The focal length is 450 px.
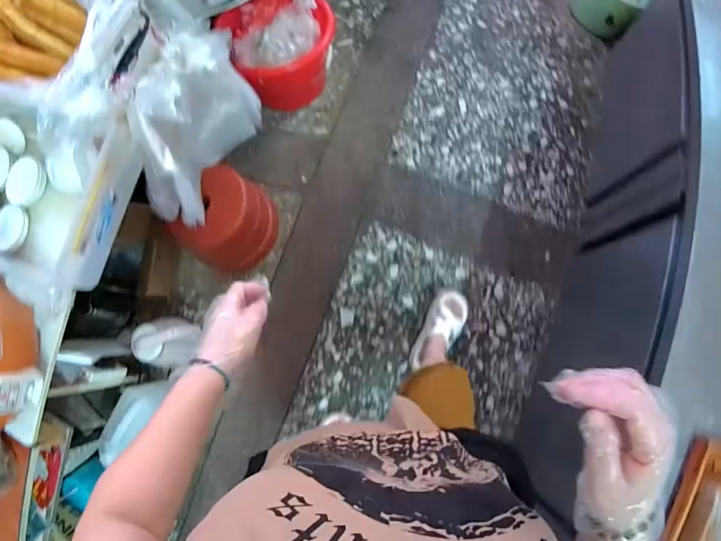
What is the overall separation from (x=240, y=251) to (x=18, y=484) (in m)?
0.867

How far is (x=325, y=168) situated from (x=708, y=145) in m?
1.138

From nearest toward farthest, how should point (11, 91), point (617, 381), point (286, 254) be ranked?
point (617, 381), point (11, 91), point (286, 254)

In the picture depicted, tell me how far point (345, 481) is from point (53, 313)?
0.626 meters

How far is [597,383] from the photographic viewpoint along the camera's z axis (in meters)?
0.236

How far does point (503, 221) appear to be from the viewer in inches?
57.00

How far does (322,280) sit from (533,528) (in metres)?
1.207

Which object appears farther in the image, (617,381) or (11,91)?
(11,91)

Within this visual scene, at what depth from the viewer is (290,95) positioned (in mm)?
1347

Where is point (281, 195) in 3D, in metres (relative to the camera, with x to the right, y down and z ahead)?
(-0.260, -0.254, 1.479)

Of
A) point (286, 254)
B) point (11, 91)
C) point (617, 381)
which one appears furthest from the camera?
point (286, 254)

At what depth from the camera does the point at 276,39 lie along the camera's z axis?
3.844ft

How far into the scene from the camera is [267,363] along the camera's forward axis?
138.4 cm

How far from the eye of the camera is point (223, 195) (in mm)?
1208

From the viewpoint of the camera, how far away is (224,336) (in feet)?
1.545

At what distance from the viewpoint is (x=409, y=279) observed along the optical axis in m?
1.419

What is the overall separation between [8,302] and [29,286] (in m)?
0.108

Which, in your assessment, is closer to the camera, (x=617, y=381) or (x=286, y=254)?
(x=617, y=381)

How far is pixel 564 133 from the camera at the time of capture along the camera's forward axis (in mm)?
1492

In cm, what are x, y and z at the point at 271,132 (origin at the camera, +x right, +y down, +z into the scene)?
(-29.9, -48.5, 149.8)

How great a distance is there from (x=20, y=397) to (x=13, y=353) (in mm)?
74

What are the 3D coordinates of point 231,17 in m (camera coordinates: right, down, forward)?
(-0.379, -0.800, 1.208)
